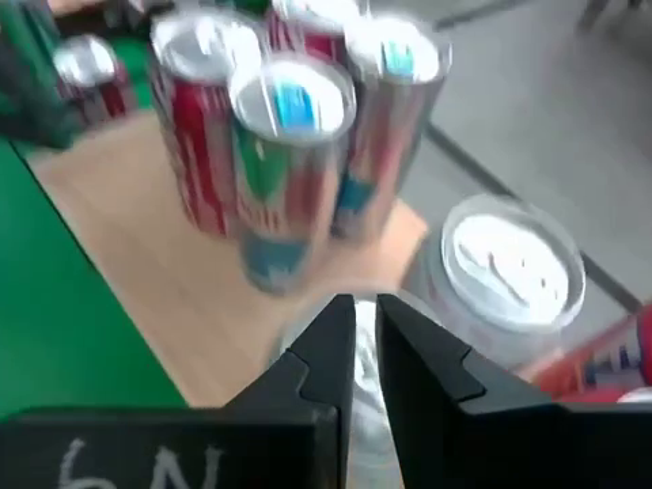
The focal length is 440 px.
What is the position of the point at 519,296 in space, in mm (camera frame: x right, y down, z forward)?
(66, 18, 149)

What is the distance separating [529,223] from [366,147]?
0.293 ft

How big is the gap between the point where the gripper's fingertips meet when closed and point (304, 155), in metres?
0.082

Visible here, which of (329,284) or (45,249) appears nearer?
(329,284)

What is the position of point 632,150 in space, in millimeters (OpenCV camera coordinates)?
(1322, -407, 1867)

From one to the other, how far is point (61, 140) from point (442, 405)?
10.4 centimetres

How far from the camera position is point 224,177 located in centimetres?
23.6

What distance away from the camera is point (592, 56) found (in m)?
2.232

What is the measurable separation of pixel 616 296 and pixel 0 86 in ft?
5.746

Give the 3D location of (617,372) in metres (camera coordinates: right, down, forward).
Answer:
(0.118, 0.052, 0.175)

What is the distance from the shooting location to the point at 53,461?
0.035 meters

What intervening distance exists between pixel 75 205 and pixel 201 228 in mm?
87

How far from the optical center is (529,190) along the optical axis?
1.685m

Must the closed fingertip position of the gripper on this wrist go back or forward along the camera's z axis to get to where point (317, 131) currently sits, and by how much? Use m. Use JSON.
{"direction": "forward", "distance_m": 0.058}

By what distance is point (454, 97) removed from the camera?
1.940 m

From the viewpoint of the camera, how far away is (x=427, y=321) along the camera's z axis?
8.8 centimetres

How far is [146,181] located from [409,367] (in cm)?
27.8

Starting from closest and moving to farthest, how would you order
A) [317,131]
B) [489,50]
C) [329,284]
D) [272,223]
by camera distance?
[317,131], [272,223], [329,284], [489,50]

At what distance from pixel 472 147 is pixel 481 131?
0.376ft

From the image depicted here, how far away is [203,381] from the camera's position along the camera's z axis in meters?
0.243

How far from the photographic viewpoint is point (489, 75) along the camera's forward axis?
80.90 inches

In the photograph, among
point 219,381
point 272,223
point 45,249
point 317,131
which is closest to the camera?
point 317,131

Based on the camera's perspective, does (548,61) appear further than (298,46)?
Yes

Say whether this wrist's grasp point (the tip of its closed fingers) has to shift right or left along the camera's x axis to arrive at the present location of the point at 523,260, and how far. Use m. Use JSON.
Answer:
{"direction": "right", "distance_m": 0.059}

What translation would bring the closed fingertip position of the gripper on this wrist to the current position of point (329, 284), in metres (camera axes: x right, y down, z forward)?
(-0.010, 0.008, 0.171)

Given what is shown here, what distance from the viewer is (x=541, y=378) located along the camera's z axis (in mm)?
239

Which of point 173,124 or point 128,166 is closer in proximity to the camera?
point 173,124
